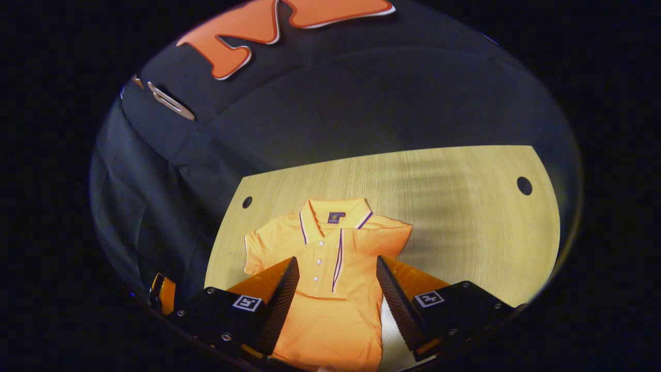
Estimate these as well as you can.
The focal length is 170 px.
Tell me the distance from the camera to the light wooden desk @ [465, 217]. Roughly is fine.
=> The depth is 10 inches.
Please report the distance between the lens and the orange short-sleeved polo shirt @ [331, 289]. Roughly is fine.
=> Depth: 11 inches.
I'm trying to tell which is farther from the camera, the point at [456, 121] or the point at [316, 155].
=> It's the point at [316, 155].
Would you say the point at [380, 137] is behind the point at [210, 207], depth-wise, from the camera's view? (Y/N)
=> N
